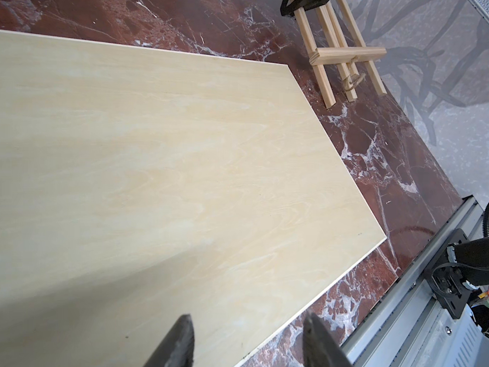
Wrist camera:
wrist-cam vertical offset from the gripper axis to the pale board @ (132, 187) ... up: 0.4 cm
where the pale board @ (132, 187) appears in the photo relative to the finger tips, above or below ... above
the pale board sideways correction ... left: 9.2 cm
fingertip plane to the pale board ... 11.0 cm
